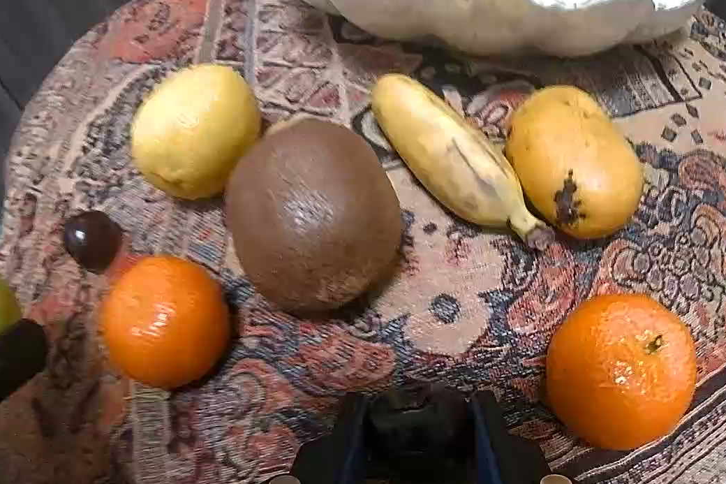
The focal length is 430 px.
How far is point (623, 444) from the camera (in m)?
0.107
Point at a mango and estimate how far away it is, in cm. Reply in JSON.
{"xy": [574, 159], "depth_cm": 13.2}
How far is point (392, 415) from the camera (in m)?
0.108
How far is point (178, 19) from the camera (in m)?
0.257
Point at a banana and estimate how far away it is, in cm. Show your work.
Pixel: (453, 152)
Edge pixels: (425, 189), (480, 131)
Size in pixels = sqrt((480 - 425)^2 + (189 - 131)^2) = 80 px
True size: about 3.0 cm
Depth = focal length * true size / size in pixels = 430 * 3.0 / 80 = 16.1 cm
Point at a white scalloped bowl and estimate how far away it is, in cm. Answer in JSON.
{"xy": [480, 13], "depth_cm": 14.8}
